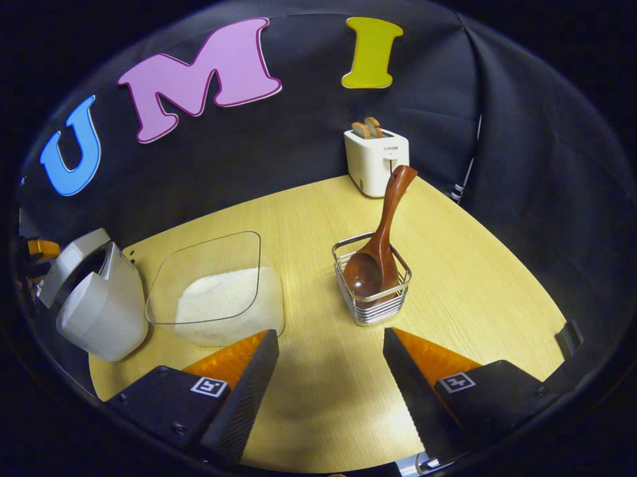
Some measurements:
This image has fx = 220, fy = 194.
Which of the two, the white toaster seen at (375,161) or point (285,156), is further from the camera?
point (285,156)

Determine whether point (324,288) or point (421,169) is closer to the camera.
point (324,288)

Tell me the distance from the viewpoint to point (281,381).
229 mm

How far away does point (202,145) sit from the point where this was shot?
426 mm

